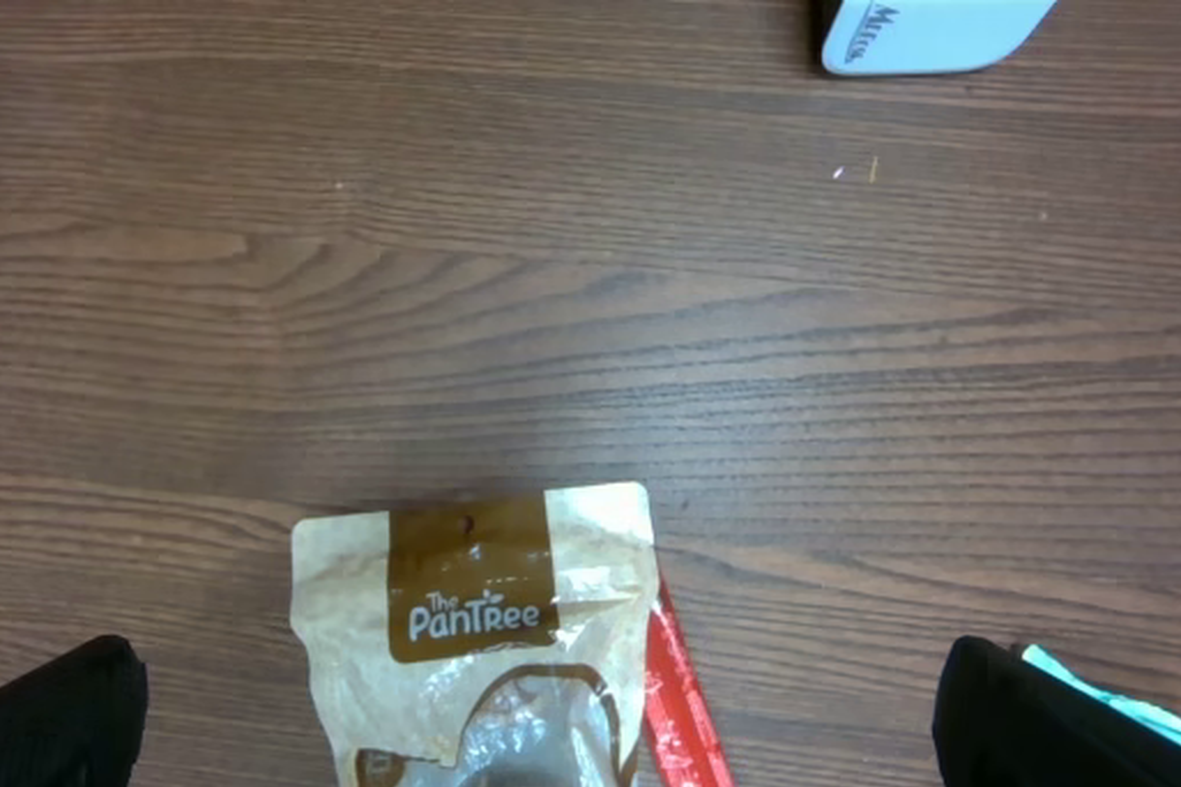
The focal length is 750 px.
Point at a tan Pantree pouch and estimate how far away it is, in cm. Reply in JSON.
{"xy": [473, 601], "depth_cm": 30.7}
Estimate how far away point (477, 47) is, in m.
0.359
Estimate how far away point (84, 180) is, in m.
0.356
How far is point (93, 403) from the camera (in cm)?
34.6
